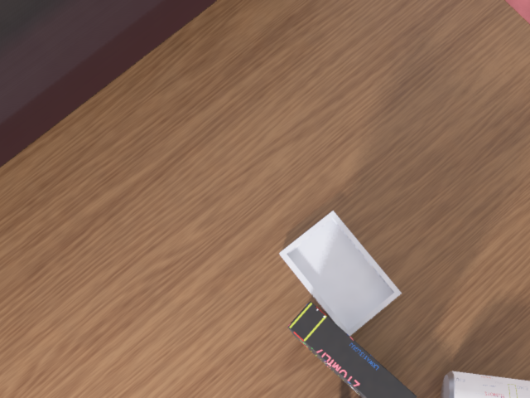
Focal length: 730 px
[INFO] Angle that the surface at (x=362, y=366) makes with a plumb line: 90 degrees
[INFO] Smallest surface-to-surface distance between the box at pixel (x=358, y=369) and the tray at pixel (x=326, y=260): 0.6 centimetres
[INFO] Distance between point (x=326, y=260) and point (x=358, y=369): 20.0 centimetres
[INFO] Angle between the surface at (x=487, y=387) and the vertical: 48 degrees
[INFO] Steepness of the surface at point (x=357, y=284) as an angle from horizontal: 0 degrees
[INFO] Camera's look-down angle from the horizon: 75 degrees
